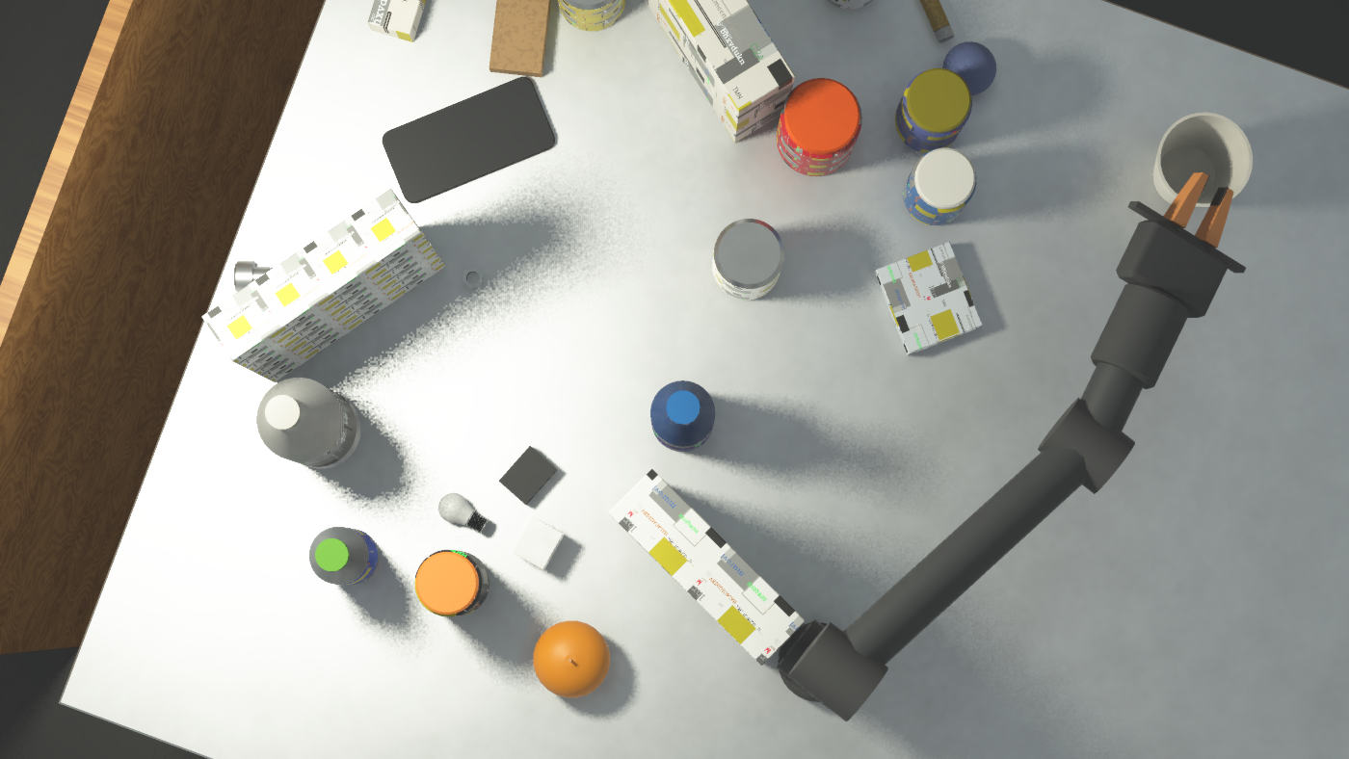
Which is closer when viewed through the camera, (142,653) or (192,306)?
(142,653)

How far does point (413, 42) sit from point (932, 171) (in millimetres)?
530

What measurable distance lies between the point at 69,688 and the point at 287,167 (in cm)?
54.4

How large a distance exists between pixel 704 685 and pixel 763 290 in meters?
0.385

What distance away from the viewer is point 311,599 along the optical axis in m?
3.002

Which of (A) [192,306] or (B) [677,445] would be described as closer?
(B) [677,445]

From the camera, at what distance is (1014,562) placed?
300.4 centimetres

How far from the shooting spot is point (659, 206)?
302.7 centimetres

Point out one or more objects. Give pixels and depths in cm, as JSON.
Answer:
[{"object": "box", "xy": [706, 567], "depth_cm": 272.2}]

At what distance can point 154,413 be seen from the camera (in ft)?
12.288

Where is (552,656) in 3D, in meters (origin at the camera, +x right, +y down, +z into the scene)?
(-0.115, 0.261, 2.934)

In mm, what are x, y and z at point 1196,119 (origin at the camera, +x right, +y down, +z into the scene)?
(491, -244, 2933)

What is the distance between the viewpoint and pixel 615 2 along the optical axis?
2941 millimetres

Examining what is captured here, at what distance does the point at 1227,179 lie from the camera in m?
2.980

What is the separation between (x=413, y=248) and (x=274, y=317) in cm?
14.6

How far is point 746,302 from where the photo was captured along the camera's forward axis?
9.912 feet

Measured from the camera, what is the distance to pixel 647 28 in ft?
9.970

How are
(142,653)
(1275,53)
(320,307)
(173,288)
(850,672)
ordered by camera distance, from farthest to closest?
(1275,53)
(173,288)
(142,653)
(320,307)
(850,672)
